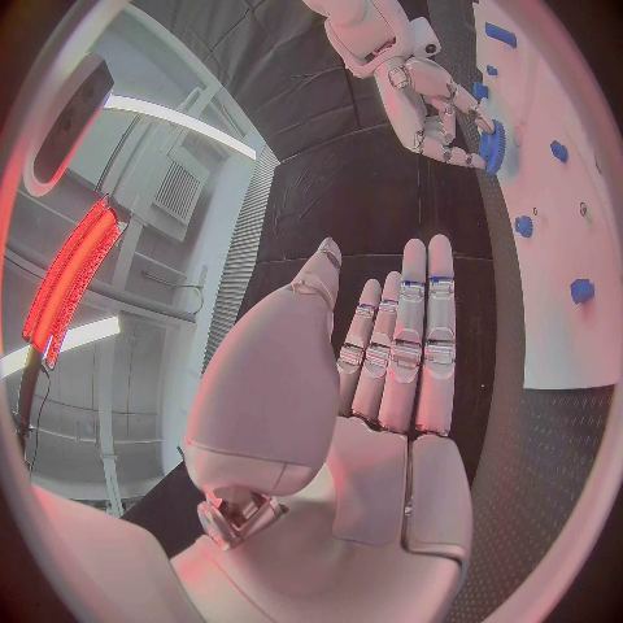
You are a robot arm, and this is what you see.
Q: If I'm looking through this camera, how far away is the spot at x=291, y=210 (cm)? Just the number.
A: 105.9
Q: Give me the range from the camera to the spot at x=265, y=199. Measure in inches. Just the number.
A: 50.0
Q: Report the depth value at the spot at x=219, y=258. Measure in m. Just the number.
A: 1.549
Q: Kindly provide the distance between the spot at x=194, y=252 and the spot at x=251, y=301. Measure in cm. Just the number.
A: 137.7
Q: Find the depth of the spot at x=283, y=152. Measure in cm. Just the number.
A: 119.1
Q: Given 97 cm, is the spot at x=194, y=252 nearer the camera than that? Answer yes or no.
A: No
